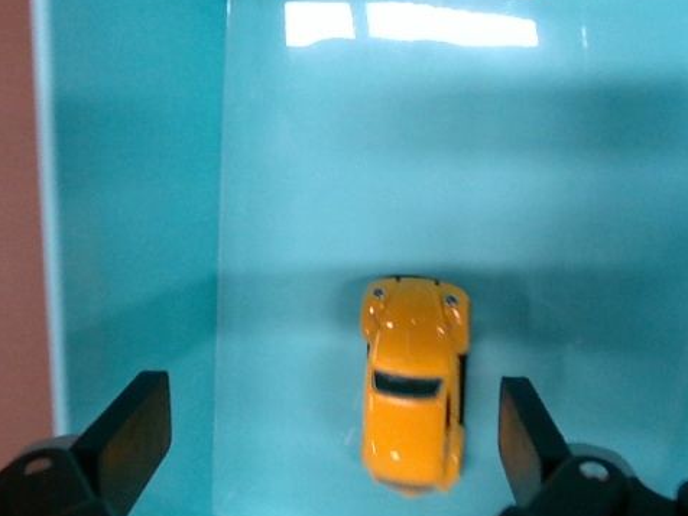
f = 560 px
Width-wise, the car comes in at 44 millimeters.
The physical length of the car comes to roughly 95 millimeters.
